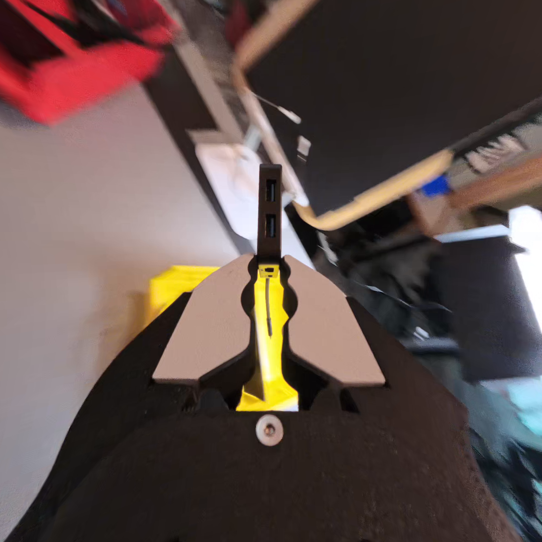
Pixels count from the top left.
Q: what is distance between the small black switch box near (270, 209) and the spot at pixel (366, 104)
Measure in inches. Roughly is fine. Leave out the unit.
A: 13
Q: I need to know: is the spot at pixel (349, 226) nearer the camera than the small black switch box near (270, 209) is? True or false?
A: false
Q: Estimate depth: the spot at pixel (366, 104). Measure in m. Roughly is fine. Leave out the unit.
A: 0.34
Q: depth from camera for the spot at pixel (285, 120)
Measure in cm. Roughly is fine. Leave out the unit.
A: 38
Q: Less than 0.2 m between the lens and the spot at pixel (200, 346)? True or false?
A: true
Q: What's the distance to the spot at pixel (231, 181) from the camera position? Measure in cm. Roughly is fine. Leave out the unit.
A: 52
